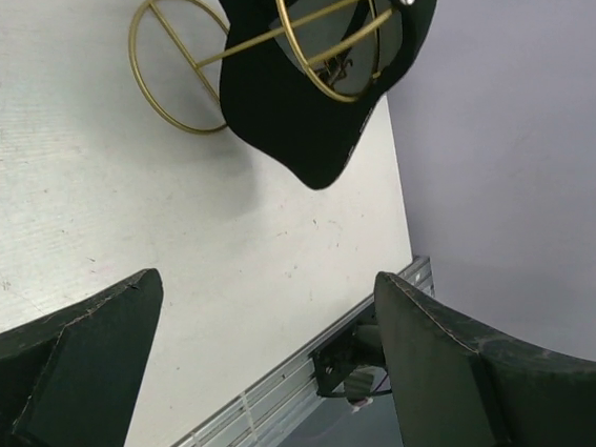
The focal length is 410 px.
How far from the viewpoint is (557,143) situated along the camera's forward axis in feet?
2.17

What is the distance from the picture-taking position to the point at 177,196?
414 mm

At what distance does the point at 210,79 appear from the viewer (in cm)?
45.2

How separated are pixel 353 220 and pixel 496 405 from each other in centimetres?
60.0

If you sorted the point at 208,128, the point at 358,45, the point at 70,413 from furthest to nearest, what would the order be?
the point at 208,128
the point at 358,45
the point at 70,413

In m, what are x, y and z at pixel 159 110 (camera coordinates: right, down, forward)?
(-0.135, -0.110, 0.399)

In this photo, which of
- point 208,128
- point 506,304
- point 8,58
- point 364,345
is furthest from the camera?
point 506,304

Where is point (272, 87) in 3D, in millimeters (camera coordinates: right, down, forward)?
(-25, -135, 413)

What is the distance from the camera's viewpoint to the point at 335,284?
0.62 m

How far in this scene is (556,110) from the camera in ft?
2.13

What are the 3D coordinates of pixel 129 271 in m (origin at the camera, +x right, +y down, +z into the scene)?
(-0.155, 0.044, 0.372)

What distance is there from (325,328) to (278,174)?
23.3 cm

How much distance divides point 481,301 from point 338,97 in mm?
630

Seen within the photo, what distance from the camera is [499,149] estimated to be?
0.71 m

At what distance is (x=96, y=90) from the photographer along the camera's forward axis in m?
0.35

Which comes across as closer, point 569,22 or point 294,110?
point 294,110

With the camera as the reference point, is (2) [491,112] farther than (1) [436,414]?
Yes

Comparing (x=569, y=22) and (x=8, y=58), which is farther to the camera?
(x=569, y=22)

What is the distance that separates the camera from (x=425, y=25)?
0.948 ft

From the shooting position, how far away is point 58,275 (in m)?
0.33

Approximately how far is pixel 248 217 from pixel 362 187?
0.26 metres

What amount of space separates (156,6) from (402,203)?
0.54 m

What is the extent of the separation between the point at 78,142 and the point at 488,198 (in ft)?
2.18
